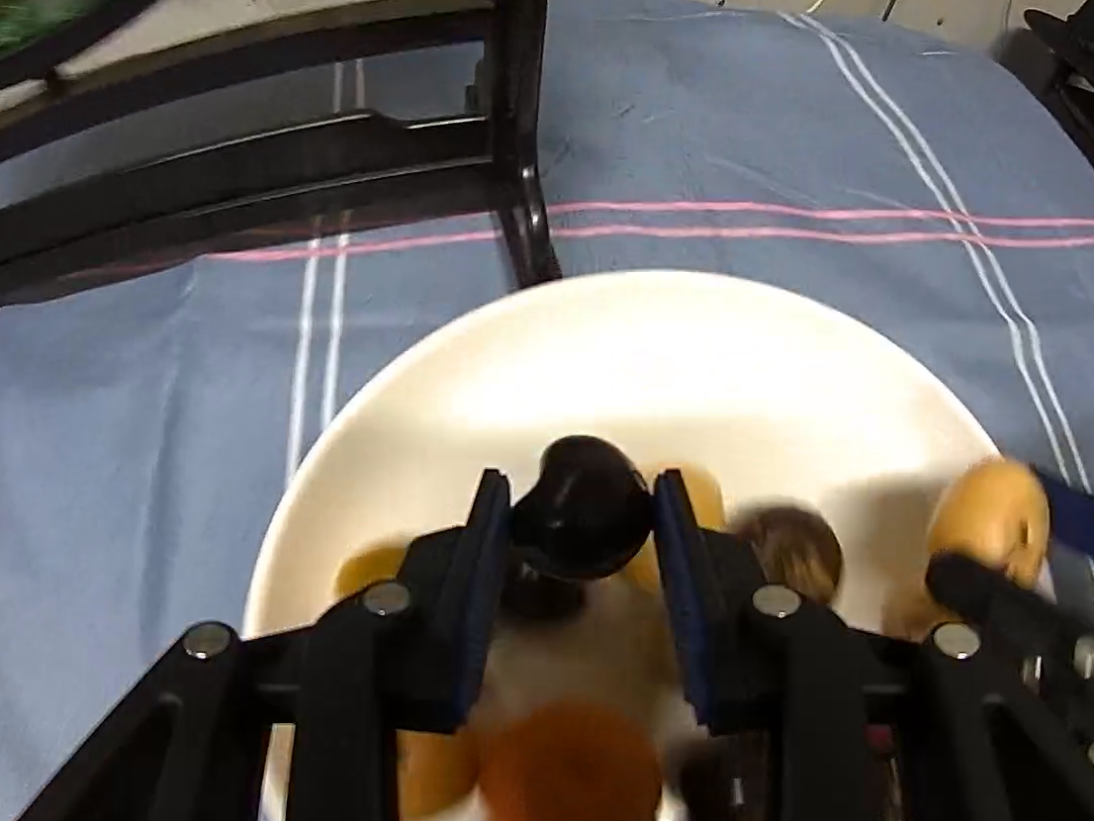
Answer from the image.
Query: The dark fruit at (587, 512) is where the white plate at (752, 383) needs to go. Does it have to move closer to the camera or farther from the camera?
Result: closer
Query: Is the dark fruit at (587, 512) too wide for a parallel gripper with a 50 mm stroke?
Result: no
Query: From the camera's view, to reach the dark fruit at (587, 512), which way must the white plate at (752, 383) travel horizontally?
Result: left
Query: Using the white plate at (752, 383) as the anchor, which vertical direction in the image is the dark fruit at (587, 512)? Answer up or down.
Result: down
